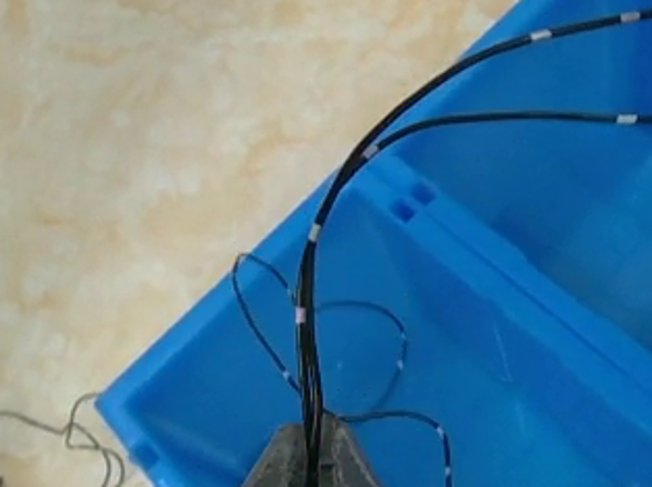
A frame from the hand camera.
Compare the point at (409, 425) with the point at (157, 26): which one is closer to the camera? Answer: the point at (409, 425)
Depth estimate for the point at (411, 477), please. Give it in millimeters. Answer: approximately 389 millimeters
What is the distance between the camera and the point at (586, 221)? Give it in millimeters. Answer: approximately 427 millimeters
